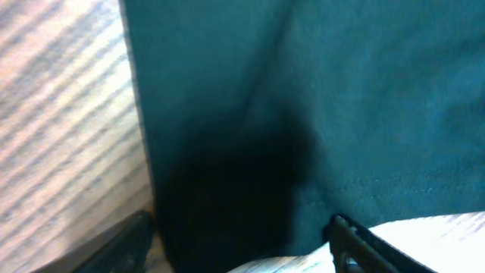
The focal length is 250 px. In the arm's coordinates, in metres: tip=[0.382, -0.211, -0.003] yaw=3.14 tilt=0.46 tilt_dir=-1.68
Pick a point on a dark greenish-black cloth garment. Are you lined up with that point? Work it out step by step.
Dark greenish-black cloth garment: at (312, 98)
Going straight down, the gripper lands at: (240, 220)
Gap right in the image ≈ 0.029 m
Gap up in the image ≈ 0.050 m
Image right, in the arm's axes = (cos(yaw), sin(yaw)) = (cos(3.14), sin(3.14)) = (-1.000, 0.002)
Image up, in the arm's axes = (-sin(yaw), cos(yaw)) = (-0.002, -1.000)
Move = gap right · image right + gap up · image up = 0.029 · (-1.000, 0.002) + 0.050 · (-0.002, -1.000) = (-0.029, -0.050) m
Target = tip + move = (0.382, -0.211) + (-0.029, -0.050) = (0.353, -0.261) m
Length of the move = √((-0.029)² + (-0.050)²) = 0.058 m
Lined up (within 0.02 m)? 0.058 ≥ 0.02, so no
